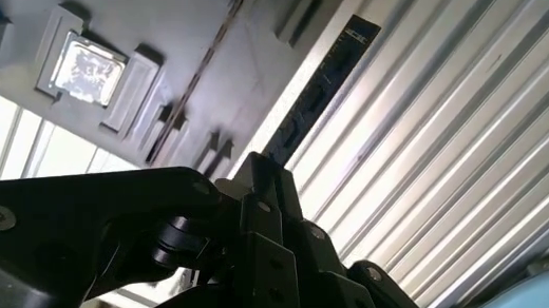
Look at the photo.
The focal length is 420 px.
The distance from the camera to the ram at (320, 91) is 6 in.
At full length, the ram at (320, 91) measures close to 2 in.
